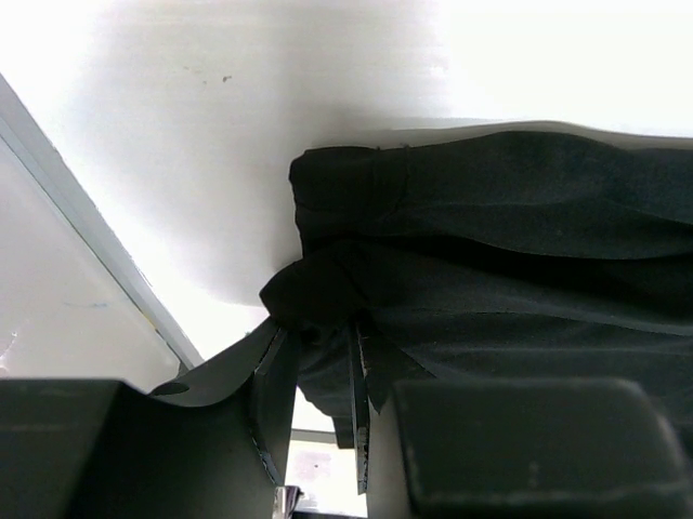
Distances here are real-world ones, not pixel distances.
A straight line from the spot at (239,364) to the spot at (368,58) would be 2.6 inches long.
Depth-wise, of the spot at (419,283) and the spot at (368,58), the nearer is the spot at (368,58).
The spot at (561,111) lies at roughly 3.2 inches from the camera.
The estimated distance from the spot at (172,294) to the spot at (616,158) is 5.5 inches.
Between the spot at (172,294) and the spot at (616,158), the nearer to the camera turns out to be the spot at (616,158).
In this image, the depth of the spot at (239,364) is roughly 3.5 inches.
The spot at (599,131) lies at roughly 3.3 inches from the camera.
